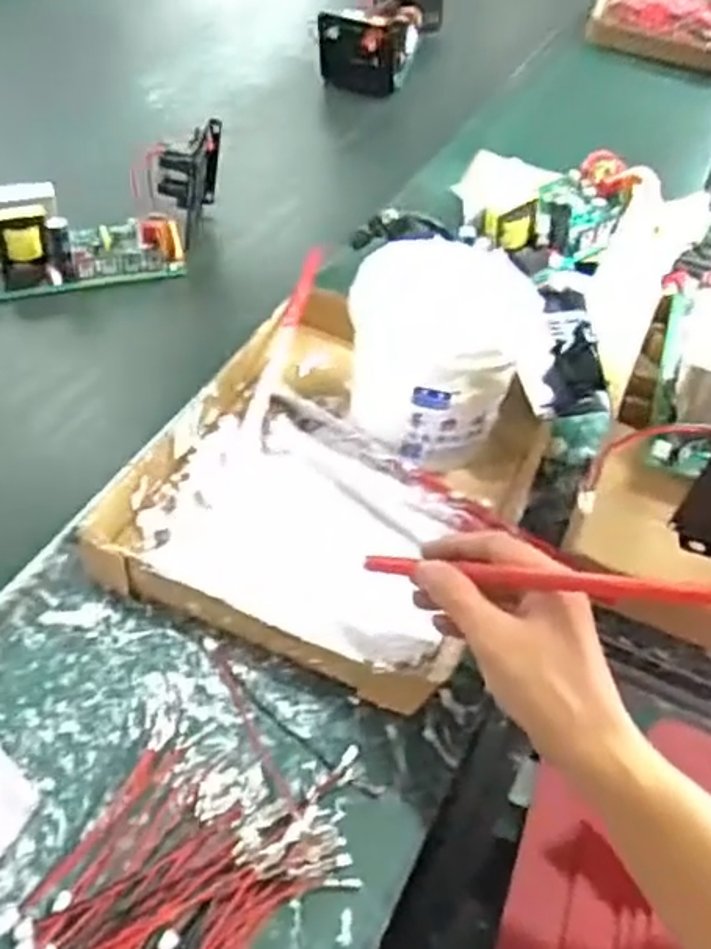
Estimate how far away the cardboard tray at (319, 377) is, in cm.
61.8
